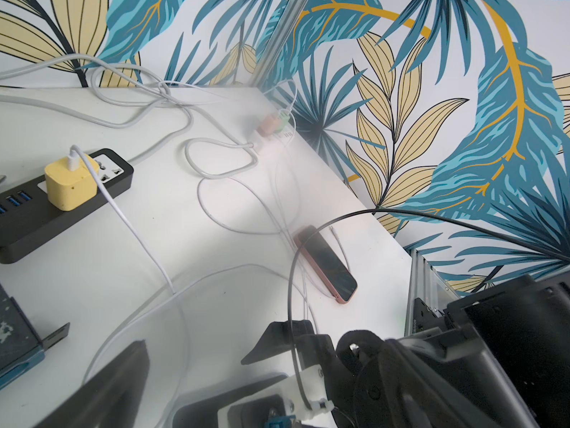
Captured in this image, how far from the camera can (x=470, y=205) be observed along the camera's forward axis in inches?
27.69

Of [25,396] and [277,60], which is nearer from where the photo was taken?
[25,396]

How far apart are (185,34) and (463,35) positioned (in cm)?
62.0

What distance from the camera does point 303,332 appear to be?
0.887 ft

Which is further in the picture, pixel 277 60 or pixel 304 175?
pixel 277 60

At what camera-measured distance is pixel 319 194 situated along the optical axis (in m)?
0.646

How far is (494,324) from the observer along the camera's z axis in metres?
0.176

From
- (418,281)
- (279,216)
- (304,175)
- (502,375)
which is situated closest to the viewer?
(502,375)

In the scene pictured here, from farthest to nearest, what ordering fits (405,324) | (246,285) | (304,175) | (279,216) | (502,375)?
(304,175) → (405,324) → (279,216) → (246,285) → (502,375)

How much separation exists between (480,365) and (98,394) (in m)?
0.152

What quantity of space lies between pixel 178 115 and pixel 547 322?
55.2cm

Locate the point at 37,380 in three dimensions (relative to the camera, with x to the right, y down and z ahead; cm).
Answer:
(-20.7, 13.0, 18.2)

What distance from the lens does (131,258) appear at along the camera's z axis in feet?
0.911

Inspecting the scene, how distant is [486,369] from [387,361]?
0.195 ft

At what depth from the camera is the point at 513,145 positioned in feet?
2.027

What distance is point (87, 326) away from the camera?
0.220 meters

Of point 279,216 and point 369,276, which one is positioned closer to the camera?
point 279,216

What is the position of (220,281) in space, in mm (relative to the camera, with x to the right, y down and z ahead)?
(-93, 90, 335)

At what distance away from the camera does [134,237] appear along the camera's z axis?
0.294 m

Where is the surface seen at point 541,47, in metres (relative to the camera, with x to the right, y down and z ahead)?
(0.521, -0.320, 0.541)

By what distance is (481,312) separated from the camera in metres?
0.182

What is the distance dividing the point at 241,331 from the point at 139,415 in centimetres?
13.3

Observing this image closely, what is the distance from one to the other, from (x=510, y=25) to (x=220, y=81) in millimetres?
677
